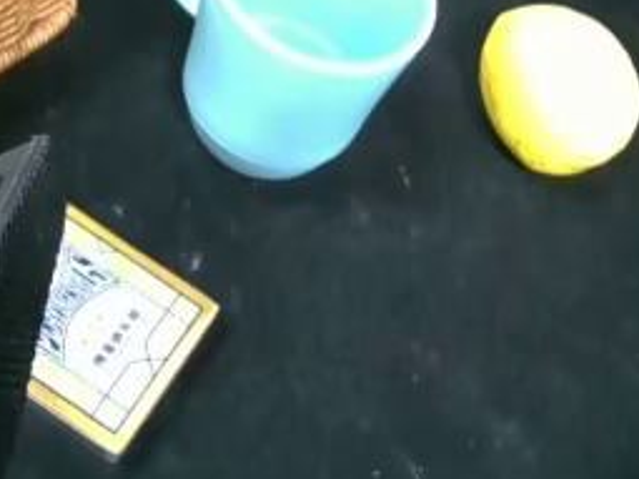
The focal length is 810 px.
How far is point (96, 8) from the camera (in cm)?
35.3
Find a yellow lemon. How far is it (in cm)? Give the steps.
Position in the image: (565, 99)
Endpoints: (561, 8), (561, 174)
Size in pixels = 174 - 8 = 166 px
Real size: about 7.2 cm
Distance from the camera = focal length * real size / size in pixels = 810 * 7.2 / 166 = 35.1 cm
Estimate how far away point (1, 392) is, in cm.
9.4
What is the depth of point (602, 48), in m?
0.349
